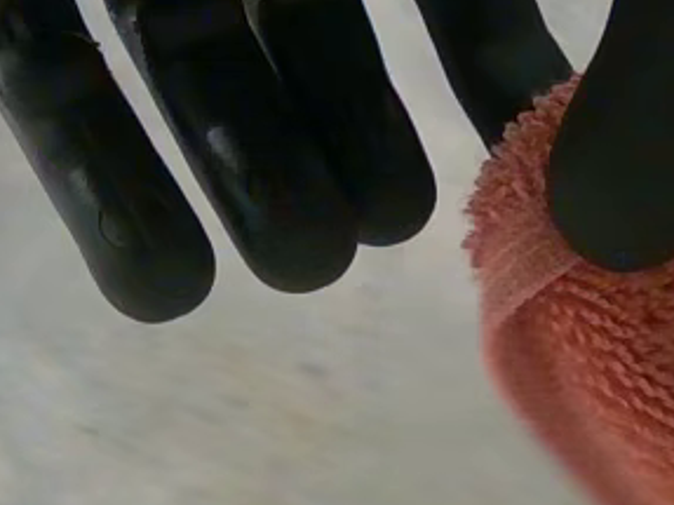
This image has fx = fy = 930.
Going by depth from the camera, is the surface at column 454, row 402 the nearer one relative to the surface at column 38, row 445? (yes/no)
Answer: Yes
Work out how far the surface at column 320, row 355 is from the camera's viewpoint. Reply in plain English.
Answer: Around 0.630 metres.
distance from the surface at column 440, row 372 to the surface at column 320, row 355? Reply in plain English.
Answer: Close to 0.088 metres.
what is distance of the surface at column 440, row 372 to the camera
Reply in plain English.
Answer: Maybe 0.588 metres.
